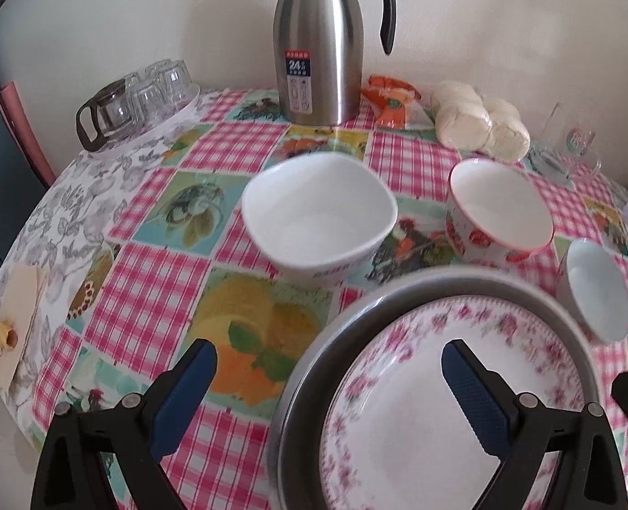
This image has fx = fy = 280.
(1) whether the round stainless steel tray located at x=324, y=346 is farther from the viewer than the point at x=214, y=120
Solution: nope
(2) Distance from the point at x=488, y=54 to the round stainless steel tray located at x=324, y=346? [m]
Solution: around 0.543 m
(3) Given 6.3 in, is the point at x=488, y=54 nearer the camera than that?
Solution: nope
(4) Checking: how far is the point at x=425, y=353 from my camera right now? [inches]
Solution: around 6.5 in
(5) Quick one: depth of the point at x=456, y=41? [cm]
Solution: around 33.4 cm
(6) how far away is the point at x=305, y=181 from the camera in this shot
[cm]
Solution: around 24.9 cm
